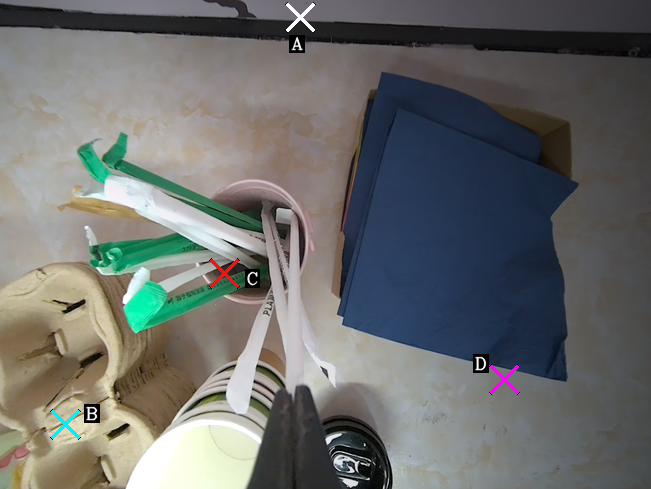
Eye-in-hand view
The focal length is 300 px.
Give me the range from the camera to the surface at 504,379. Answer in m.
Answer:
About 0.370 metres.
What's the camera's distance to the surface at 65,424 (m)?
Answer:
About 0.203 metres.
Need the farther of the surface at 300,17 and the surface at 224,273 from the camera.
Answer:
The surface at 300,17.
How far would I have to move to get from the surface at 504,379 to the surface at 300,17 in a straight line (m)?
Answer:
About 0.484 metres.
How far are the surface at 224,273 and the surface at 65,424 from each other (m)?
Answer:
About 0.148 metres.
